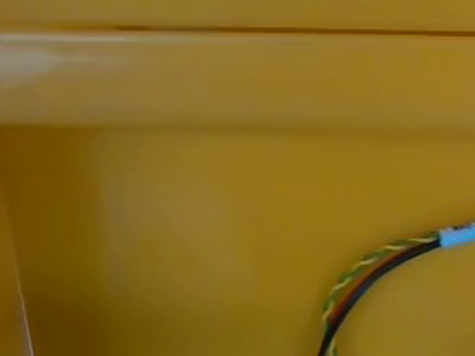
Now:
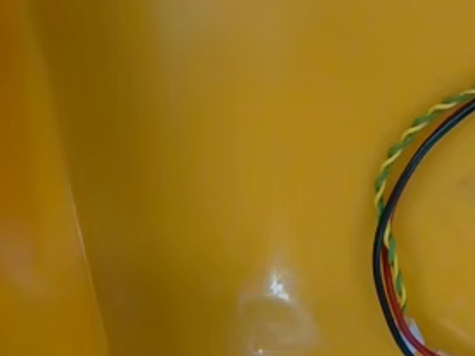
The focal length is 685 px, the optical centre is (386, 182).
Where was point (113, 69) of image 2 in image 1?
out of view
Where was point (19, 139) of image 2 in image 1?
out of view
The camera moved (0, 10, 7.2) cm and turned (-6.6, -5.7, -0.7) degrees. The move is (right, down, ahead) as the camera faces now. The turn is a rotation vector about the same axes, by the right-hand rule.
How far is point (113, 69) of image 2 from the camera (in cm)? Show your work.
Match in image 1: out of view, so can't triangulate
Depth ≈ 15.9 cm
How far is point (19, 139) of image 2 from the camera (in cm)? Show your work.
Match in image 1: out of view, so can't triangulate
Depth ≈ 16.1 cm
